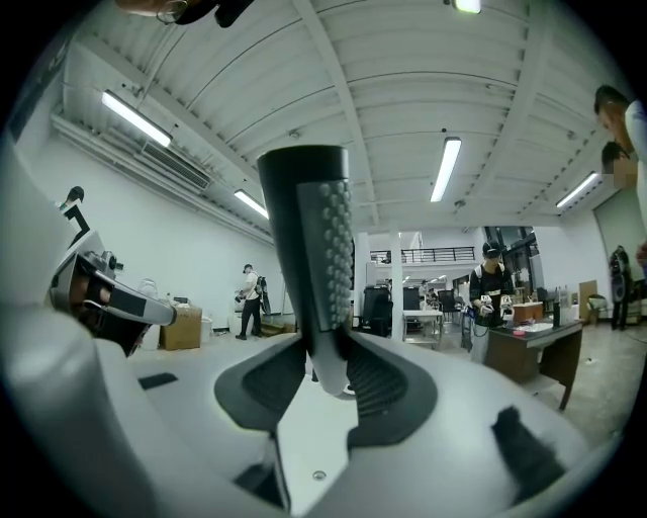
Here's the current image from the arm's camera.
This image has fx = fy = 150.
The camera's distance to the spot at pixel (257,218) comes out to 3.8 metres.
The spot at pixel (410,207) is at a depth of 3.0 metres.
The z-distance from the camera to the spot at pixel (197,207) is 2.6 metres.
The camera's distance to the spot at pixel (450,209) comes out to 2.8 metres.
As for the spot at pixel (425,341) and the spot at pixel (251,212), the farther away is the spot at pixel (251,212).
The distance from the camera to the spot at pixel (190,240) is 2.6 metres.
